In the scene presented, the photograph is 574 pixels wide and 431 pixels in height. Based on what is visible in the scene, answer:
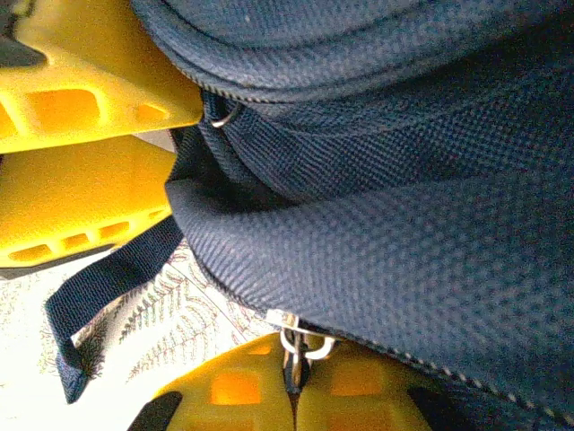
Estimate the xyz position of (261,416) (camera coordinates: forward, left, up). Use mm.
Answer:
(57, 5, -33)

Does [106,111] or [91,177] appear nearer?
[106,111]

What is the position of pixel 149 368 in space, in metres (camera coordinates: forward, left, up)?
(0.140, 0.056, -0.062)

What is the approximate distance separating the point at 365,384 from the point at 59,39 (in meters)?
0.08

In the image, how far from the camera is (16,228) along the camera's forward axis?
9.6cm

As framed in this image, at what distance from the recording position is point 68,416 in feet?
0.52

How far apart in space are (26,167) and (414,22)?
4.40 inches

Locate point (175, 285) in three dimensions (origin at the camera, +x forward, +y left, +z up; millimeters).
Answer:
(145, 48, -29)

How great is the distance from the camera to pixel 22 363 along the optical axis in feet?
0.63

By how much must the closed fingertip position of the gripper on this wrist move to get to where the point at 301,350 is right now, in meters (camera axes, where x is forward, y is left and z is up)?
(-0.019, -0.001, 0.007)

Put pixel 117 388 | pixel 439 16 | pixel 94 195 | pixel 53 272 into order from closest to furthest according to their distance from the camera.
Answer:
pixel 439 16 → pixel 94 195 → pixel 117 388 → pixel 53 272

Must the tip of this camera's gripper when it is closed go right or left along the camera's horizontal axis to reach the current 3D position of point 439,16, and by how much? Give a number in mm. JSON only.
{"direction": "right", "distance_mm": 22}

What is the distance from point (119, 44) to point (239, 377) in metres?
0.07

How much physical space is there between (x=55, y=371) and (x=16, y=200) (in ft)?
0.38

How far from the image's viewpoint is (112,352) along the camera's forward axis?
154mm

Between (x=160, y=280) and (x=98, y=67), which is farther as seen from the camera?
(x=160, y=280)

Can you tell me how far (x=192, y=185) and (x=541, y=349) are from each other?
0.275 feet

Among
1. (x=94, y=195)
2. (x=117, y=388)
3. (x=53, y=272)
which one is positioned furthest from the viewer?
(x=53, y=272)

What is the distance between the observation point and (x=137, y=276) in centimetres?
15.4

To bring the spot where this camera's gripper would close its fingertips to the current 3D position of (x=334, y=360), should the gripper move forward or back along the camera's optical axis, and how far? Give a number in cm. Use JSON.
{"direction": "back", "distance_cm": 2.0}

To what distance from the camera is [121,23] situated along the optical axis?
0.06 metres

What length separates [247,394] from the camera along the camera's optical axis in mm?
64

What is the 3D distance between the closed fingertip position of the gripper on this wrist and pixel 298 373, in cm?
2.6

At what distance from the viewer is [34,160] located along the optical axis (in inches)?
4.17

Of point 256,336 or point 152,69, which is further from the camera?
point 256,336

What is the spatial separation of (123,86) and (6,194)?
0.214 ft

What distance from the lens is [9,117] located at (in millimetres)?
61
